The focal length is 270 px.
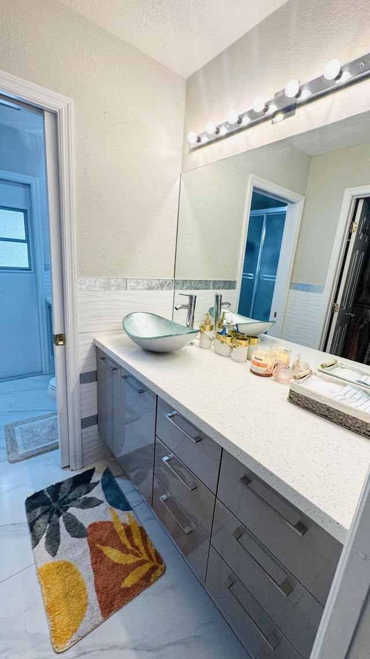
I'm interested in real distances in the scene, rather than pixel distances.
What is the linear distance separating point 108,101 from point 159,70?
38 centimetres

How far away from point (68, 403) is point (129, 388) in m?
0.55

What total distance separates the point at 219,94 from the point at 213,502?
1.84 m

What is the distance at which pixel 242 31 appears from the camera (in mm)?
1233

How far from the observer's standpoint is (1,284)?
2584 mm

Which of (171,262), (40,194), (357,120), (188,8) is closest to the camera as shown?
(357,120)

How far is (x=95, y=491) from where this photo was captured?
156cm

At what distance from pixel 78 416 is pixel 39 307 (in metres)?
1.65

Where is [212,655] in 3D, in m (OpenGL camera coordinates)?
(0.10, -1.14, -0.96)

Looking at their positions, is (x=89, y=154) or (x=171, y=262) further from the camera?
(x=171, y=262)

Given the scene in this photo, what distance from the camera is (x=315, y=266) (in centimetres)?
113

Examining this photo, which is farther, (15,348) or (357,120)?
(15,348)

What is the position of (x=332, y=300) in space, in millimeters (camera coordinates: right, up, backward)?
(582, 113, -1079)

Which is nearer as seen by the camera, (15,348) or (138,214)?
(138,214)

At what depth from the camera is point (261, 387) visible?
43.1 inches

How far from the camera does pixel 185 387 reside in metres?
1.04

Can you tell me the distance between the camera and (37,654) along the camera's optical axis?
926 mm

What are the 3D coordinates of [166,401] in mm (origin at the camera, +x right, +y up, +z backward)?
(-70, -265, -1014)

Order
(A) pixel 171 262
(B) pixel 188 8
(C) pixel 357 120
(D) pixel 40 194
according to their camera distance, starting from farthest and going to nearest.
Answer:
(D) pixel 40 194, (A) pixel 171 262, (B) pixel 188 8, (C) pixel 357 120

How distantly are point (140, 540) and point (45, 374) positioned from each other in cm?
218

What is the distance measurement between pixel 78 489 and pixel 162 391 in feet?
3.37

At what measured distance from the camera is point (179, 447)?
100 centimetres

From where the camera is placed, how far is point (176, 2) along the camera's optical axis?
1.12 meters
